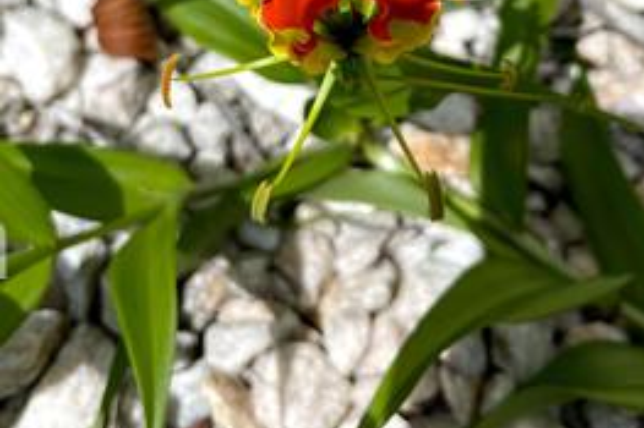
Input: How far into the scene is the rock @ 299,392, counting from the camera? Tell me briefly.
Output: It's about 68.1 centimeters away.
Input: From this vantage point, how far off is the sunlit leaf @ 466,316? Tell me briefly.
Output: Close to 64.1 centimeters.
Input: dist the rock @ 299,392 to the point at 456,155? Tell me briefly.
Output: Somewhere around 9.6 centimeters.
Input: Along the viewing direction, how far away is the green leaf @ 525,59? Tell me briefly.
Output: Estimated at 70.3 centimeters.
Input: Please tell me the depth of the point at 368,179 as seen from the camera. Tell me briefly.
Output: About 69.4 centimeters from the camera.
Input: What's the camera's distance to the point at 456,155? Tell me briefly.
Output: Somewhere near 73.7 centimeters.
